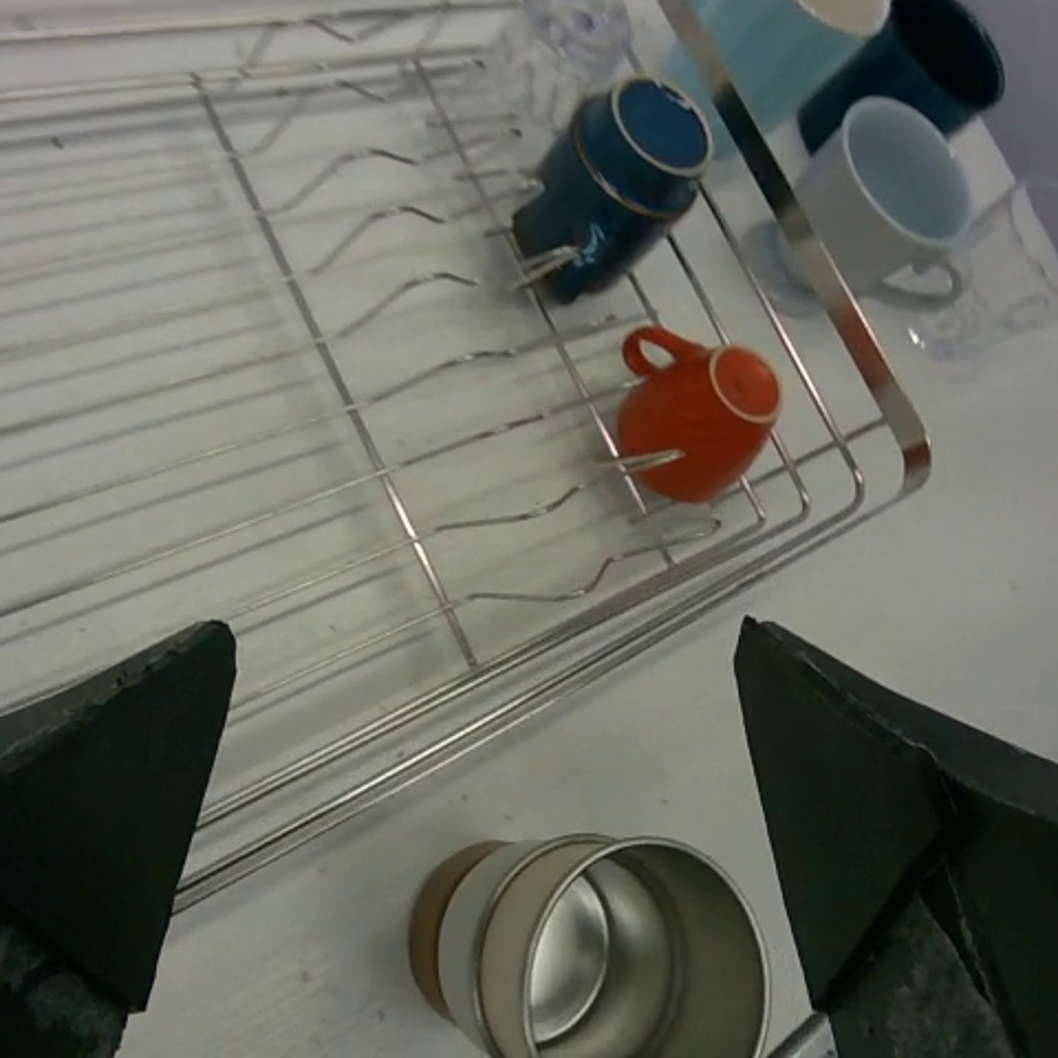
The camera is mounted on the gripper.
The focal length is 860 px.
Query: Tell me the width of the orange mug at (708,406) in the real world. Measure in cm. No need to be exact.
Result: 7 centimeters
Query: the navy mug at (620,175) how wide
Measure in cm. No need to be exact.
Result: 6 centimeters
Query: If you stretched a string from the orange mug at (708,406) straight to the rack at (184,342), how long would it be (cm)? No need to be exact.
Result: 22 centimeters
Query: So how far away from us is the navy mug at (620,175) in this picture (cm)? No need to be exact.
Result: 35 centimeters
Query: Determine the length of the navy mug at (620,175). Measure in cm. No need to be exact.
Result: 10 centimeters
